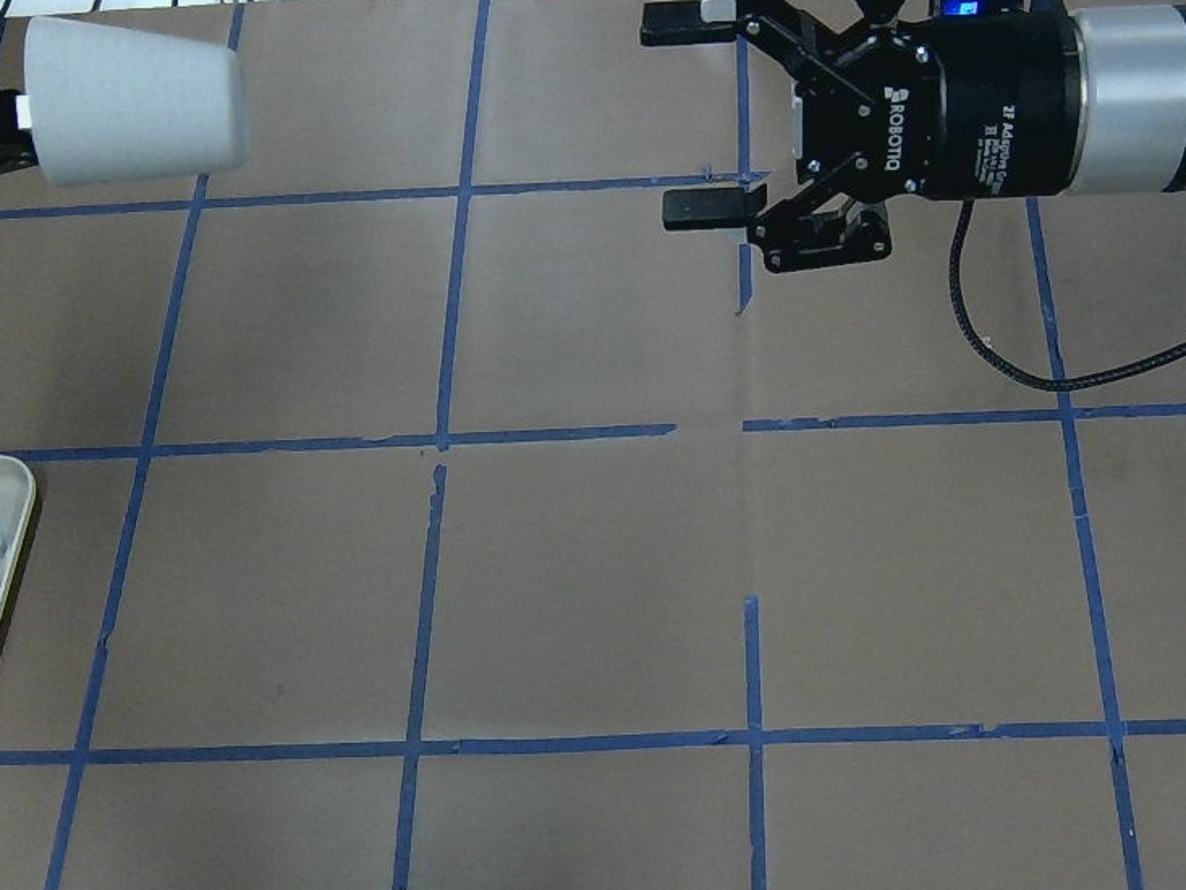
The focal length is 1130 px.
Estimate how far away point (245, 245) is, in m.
0.984
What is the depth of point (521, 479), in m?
0.874
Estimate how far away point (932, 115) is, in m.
0.448
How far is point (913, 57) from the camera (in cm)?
45.1
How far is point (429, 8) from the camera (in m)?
1.088
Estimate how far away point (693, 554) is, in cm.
84.0
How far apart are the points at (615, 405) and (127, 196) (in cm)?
50.0
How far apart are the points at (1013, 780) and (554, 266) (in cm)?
54.3
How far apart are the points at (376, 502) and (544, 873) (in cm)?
30.8
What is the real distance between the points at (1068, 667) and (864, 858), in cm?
19.6
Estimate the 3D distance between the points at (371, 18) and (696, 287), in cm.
44.5
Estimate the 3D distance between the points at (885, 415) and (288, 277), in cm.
51.9
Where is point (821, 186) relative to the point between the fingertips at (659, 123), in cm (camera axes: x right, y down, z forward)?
7.0, 2.7, 0.4
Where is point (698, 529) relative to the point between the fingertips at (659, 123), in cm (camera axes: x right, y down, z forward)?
0.9, 20.3, 36.4
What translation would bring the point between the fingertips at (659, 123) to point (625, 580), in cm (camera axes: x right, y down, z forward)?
-4.5, 23.9, 34.8
